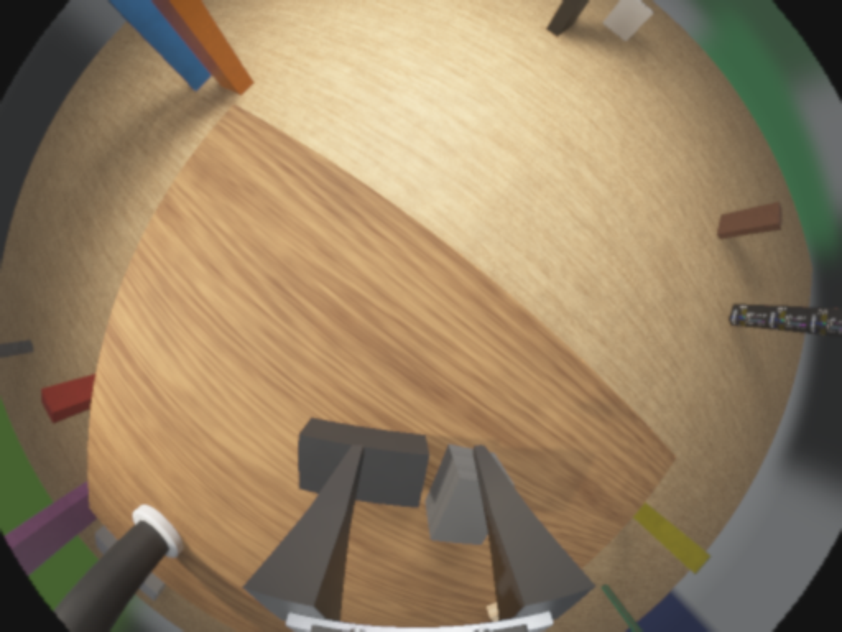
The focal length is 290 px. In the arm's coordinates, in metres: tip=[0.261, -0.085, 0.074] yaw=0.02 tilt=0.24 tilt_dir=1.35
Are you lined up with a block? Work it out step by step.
Block: at (382, 466)
Where the gripper would land: (411, 397)
Gap right in the image ≈ -0.025 m
Gap up in the image ≈ -0.046 m
Image right, in the arm's axes = (cos(yaw), sin(yaw)) = (cos(0.02), sin(0.02)) = (1.000, 0.020)
Image up, in the arm's axes = (-sin(yaw), cos(yaw)) = (-0.020, 1.000)
Move = gap right · image right + gap up · image up = -0.025 · (1.000, 0.020) + (-0.046) · (-0.020, 1.000) = (-0.024, -0.046) m
Target = tip + move = (0.261, -0.085) + (-0.024, -0.046) = (0.237, -0.131) m
Length of the move = √((-0.024)² + (-0.046)²) = 0.052 m
Lined up (within 0.02 m)? 0.052 ≥ 0.02, so no
